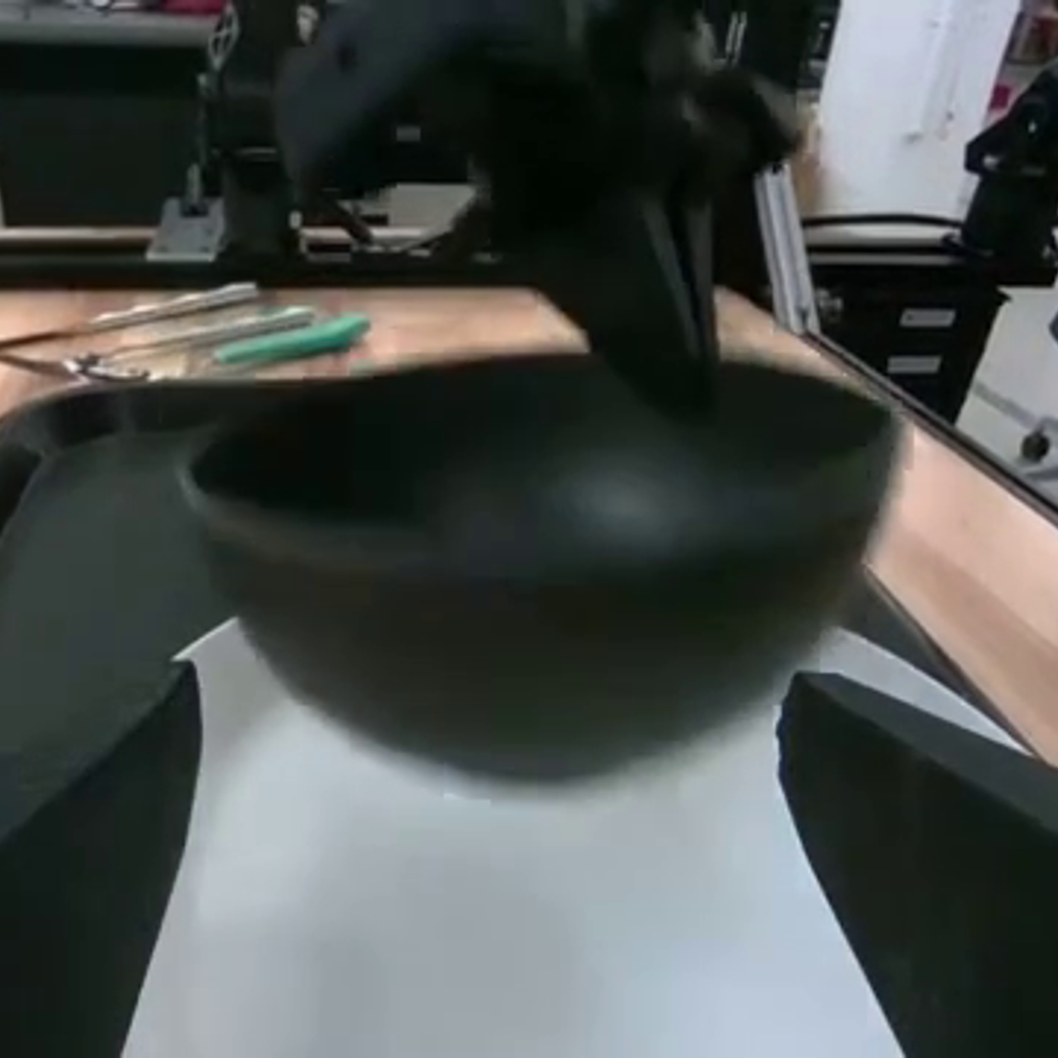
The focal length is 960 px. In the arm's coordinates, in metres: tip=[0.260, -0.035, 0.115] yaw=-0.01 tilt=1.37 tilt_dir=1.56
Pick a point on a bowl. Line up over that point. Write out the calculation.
Bowl: pixel (545, 574)
Going straight down, the gripper lands: below the picture
Offset right in the picture ≈ 0.011 m
Offset up in the picture ≈ 0.035 m
Picture right, in the arm's axes = (cos(yaw), sin(yaw)) = (cos(-0.01), sin(-0.01)) = (1.000, -0.010)
Picture up, in the arm's axes = (-sin(yaw), cos(yaw)) = (0.010, 1.000)
Move = offset right * picture right + offset up * picture up = 0.011 * (1.000, -0.010) + 0.035 * (0.010, 1.000) = (0.011, 0.035) m
Target = tip + move = (0.260, -0.035) + (0.011, 0.035) = (0.271, 0.000) m
Distance to move = sqrt(0.011^2 + 0.035^2) = 0.037 m
Lined up already (within 0.02 m)? 0.037 >= 0.02, so no
